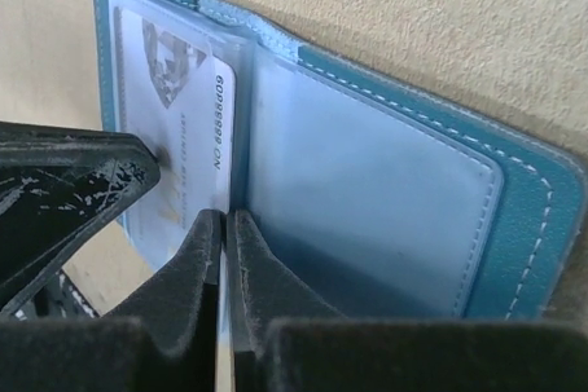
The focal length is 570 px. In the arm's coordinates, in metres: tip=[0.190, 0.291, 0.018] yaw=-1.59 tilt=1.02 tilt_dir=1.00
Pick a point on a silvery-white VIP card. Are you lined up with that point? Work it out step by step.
Silvery-white VIP card: at (176, 84)
Spot straight below the gripper: (256, 207)
Offset right in the picture ≈ -0.019 m
Offset up in the picture ≈ 0.033 m
Picture right, in the arm's axes = (cos(yaw), sin(yaw)) = (cos(-1.59), sin(-1.59)) = (-0.019, -1.000)
Picture up, in the arm's axes = (-sin(yaw), cos(yaw)) = (1.000, -0.019)
Move = offset right * picture right + offset up * picture up = -0.019 * (-0.019, -1.000) + 0.033 * (1.000, -0.019) = (0.033, 0.018) m
Target = tip + move = (0.190, 0.291) + (0.033, 0.018) = (0.223, 0.309) m
Length of the move = sqrt(0.033^2 + 0.018^2) = 0.038 m
Lined up (within 0.02 m)? 0.038 >= 0.02, so no
